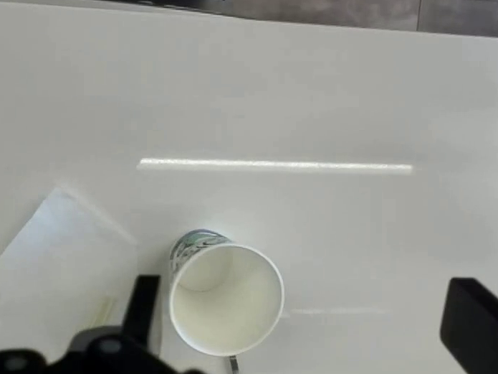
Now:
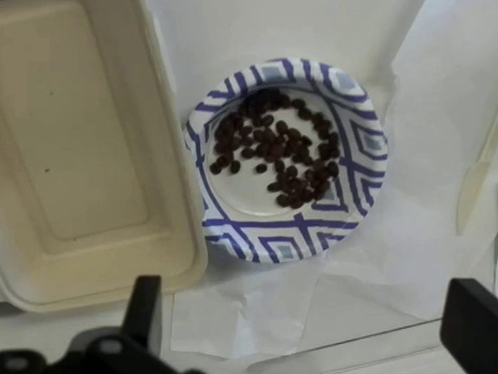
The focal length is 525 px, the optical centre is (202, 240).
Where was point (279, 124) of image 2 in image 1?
out of view
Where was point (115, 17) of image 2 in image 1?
out of view
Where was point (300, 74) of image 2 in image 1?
out of view
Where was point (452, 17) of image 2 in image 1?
[48, 255]
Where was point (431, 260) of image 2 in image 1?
out of view
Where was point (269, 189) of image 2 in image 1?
out of view
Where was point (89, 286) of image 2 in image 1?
out of view
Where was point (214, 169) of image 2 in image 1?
out of view
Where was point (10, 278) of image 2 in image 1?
out of view
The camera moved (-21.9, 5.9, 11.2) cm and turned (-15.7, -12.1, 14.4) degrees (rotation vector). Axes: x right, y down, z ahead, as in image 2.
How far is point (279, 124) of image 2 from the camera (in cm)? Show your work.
Match in image 1: out of view, so can't triangulate
Depth by eye ≈ 38.7 cm
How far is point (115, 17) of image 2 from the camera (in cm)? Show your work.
Match in image 1: out of view, so can't triangulate
Depth by eye ≈ 33.3 cm
